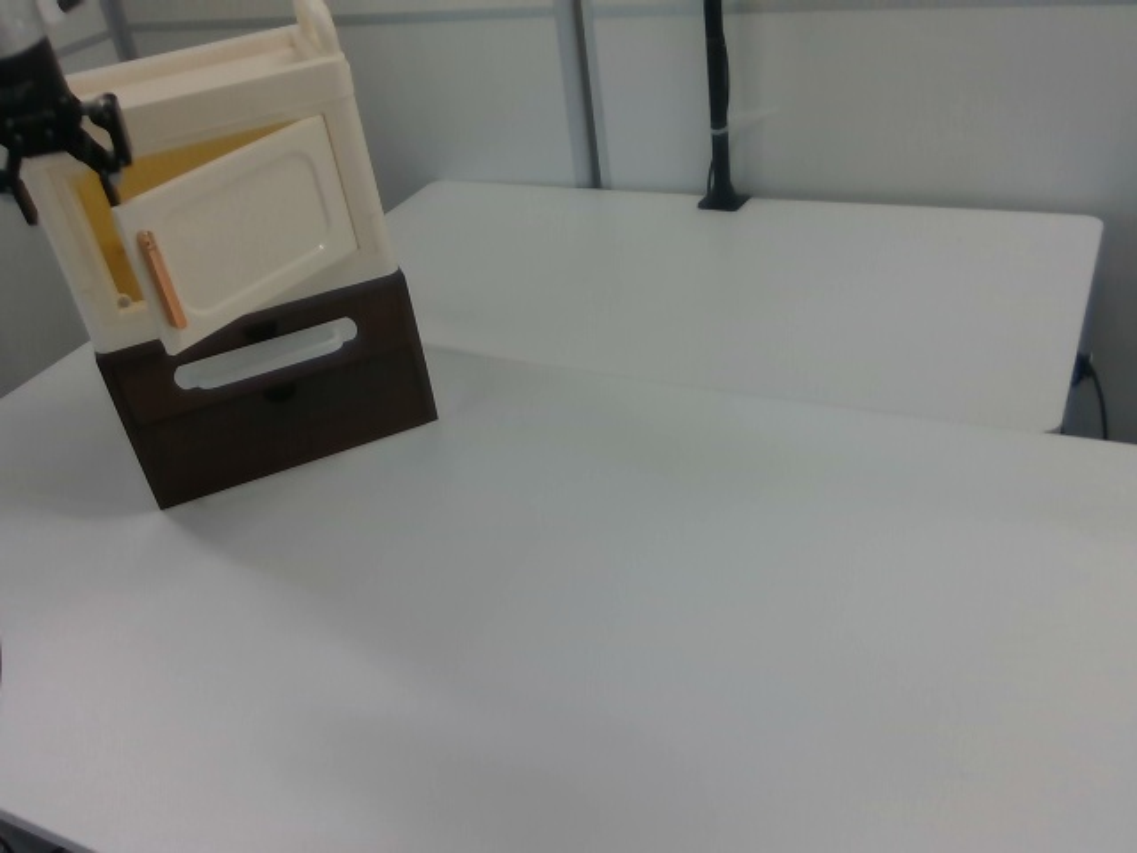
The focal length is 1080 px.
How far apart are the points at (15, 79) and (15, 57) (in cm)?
1.8
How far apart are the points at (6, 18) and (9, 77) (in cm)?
5.0
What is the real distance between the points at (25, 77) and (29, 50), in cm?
2.4
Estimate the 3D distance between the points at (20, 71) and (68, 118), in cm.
6.5
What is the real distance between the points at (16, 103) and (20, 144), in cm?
5.3
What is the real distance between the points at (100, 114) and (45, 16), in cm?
9.2
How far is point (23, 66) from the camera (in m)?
0.87
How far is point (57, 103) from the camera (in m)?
0.92
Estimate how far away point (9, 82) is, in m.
0.87
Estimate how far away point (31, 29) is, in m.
0.86
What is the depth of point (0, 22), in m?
0.84
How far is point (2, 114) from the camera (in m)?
0.89
